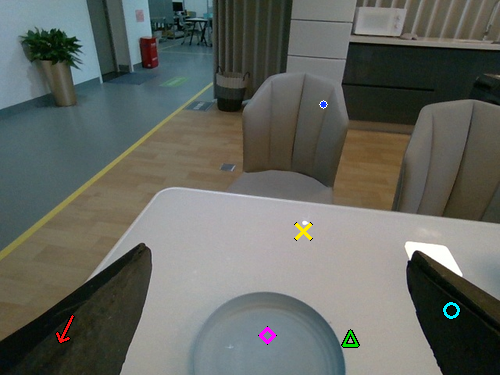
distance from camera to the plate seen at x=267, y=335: 0.454 metres
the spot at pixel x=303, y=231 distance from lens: 0.690 metres
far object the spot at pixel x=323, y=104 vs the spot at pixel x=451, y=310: the spot at pixel x=323, y=104
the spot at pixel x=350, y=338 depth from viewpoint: 0.454 metres
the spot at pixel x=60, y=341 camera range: 0.061 metres
